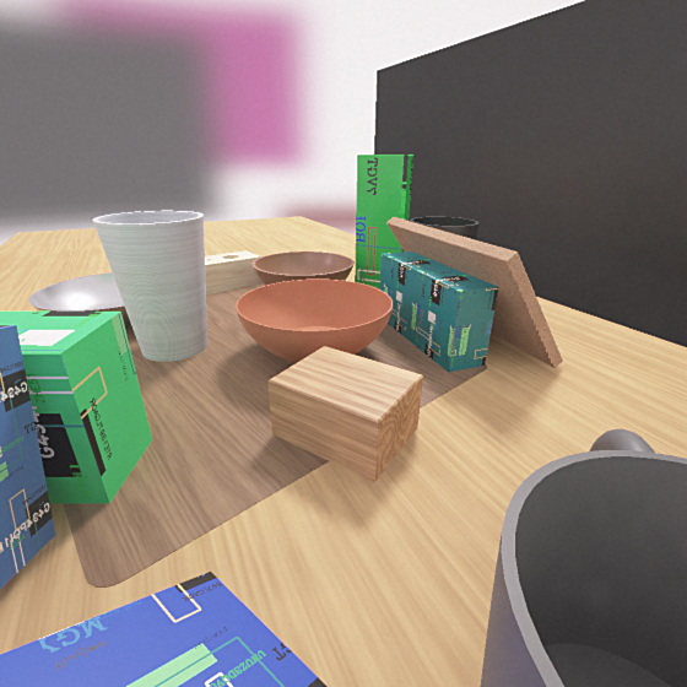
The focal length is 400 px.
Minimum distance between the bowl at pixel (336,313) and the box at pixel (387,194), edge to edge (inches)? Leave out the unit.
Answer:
4.9
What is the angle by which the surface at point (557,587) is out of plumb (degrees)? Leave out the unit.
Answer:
5
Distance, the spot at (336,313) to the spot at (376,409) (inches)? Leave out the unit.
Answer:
7.0
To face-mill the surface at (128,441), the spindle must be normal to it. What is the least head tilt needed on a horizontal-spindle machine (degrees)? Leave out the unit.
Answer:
0
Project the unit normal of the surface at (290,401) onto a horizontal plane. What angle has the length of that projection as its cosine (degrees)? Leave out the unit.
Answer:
0
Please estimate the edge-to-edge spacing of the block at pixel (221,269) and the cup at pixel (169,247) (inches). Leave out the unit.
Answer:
4.3
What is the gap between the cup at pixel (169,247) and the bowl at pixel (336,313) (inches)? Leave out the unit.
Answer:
1.1
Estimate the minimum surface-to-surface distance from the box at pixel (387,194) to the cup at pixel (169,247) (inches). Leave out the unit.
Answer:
7.8
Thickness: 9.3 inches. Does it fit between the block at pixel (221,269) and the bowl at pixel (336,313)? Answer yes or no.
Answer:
no
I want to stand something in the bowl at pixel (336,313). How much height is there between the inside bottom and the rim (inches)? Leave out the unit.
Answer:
1.4
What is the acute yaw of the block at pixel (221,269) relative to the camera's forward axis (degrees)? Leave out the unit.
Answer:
51
